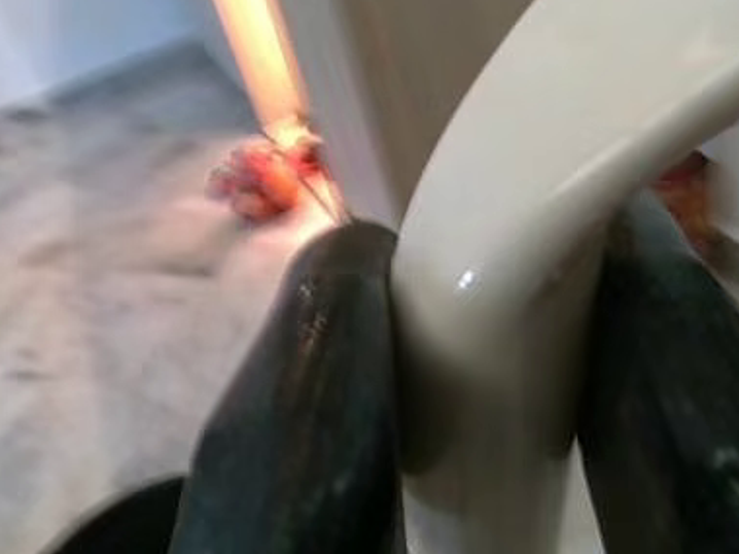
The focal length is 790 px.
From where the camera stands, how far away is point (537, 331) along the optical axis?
0.227 feet

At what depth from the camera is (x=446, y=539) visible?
0.303ft

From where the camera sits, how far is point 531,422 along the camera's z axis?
77 mm

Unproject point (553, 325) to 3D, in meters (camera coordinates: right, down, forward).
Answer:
(0.016, 0.004, 0.069)

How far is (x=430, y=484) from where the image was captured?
8.5 centimetres

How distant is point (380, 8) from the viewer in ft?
3.275

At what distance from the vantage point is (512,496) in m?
0.086

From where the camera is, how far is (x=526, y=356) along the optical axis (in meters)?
0.070

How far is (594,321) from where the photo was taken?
0.238ft
